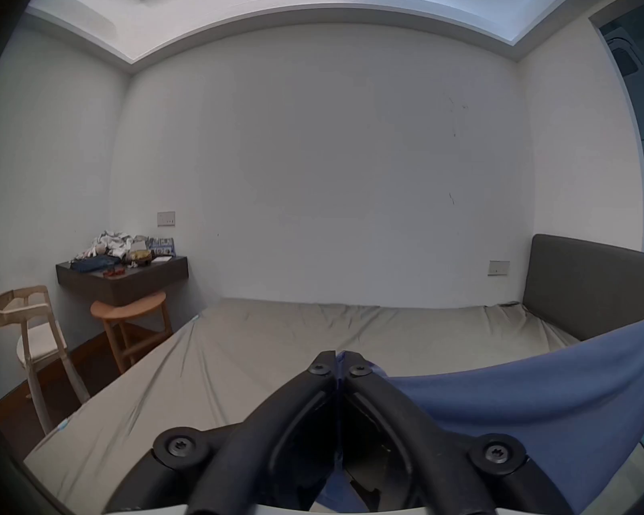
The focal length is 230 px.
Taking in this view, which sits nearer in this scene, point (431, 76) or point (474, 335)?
point (474, 335)

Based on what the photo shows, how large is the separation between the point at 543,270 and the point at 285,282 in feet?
5.161

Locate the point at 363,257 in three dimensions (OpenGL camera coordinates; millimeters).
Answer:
(227, -1, -1231)

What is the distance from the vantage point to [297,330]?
100.1cm

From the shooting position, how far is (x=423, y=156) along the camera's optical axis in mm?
1097

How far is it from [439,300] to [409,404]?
4.445 feet

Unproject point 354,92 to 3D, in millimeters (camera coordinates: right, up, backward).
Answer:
(164, 937, -1068)

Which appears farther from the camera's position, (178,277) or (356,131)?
(178,277)

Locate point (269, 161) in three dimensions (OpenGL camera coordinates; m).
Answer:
(-0.301, 0.531, -1.189)

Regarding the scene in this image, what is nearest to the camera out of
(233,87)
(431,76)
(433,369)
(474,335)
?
(433,369)

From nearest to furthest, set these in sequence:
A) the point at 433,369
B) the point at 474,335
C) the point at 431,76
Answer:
1. the point at 433,369
2. the point at 474,335
3. the point at 431,76

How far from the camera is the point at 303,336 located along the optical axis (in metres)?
0.956

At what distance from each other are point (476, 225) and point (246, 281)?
4.640 feet

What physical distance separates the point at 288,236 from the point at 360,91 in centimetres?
93.7

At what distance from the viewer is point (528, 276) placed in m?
1.068

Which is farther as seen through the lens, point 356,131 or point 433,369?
point 356,131

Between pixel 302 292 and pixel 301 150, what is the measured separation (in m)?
0.801

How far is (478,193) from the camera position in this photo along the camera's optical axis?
3.582 ft

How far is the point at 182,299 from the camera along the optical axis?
1.409 m

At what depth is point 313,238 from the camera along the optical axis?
4.070ft

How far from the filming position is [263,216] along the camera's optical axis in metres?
1.247

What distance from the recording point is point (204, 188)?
4.115 ft

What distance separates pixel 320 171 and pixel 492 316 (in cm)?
127.7
